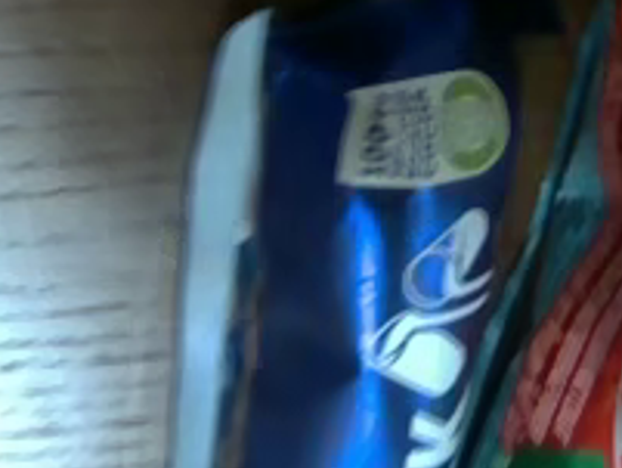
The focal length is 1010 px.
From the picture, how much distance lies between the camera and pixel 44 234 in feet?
0.40

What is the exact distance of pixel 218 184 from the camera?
11.0 cm

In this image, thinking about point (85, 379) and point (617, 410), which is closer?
point (617, 410)

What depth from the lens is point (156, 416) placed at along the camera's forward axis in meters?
0.14

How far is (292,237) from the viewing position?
102 mm

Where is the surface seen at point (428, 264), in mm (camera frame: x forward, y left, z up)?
(100, -11, -3)

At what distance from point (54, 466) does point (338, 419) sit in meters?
0.05

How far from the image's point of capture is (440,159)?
0.10 meters

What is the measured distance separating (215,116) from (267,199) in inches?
0.49

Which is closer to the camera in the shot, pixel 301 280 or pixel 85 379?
pixel 301 280

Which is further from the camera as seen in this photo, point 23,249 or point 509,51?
point 23,249

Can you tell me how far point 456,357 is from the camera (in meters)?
0.11

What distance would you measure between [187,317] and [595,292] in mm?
48

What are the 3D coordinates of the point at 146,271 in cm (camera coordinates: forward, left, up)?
(12.7, 2.1, -0.5)

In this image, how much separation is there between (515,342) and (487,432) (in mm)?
12

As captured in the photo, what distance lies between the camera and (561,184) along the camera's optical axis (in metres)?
0.12

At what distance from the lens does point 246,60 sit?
0.10 meters

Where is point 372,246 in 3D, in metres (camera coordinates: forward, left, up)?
(0.099, -0.006, -0.001)

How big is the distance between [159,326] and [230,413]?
0.060 feet

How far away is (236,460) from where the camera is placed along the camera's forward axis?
12.0 cm

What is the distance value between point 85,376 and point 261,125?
0.05 meters
